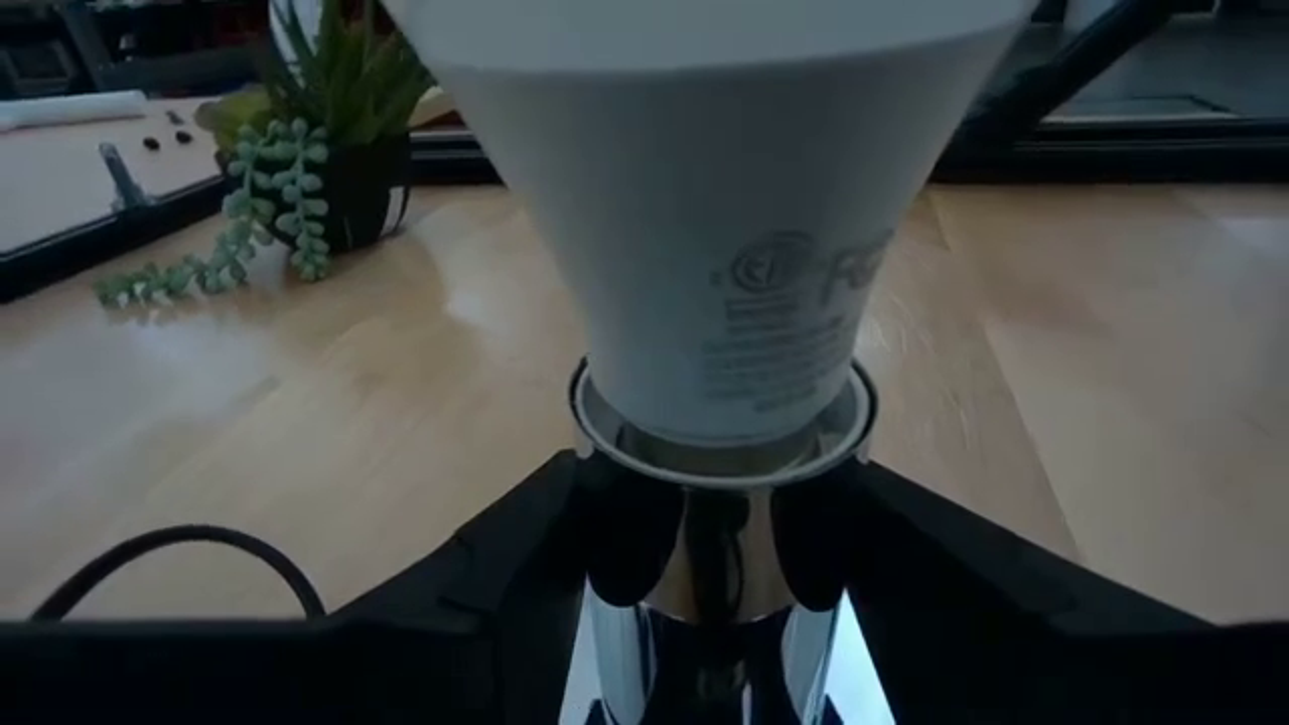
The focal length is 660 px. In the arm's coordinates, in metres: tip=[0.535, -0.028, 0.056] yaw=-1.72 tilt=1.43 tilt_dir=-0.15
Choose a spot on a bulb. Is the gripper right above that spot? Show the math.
Bulb: pixel (713, 131)
Spot straight below the gripper: (708, 676)
Gap right in the picture ≈ -0.003 m
Gap up in the picture ≈ -0.040 m, after correcting for the viewing angle (in raw pixels, the point is above the landing spot)
Picture right, in the arm's axes = (cos(yaw), sin(yaw)) = (cos(-1.72), sin(-1.72)) = (-0.149, -0.989)
Picture up, in the arm's axes = (-sin(yaw), cos(yaw)) = (0.989, -0.149)
Move = gap right · picture right + gap up · picture up = -0.003 · (-0.149, -0.989) + (-0.040) · (0.989, -0.149) = (-0.039, 0.009) m
Target = tip + move = (0.535, -0.028) + (-0.039, 0.009) = (0.496, -0.019) m
Length of the move = √((-0.039)² + 0.009²) = 0.040 m
Lined up (within 0.02 m)? 0.040 ≥ 0.02, so no
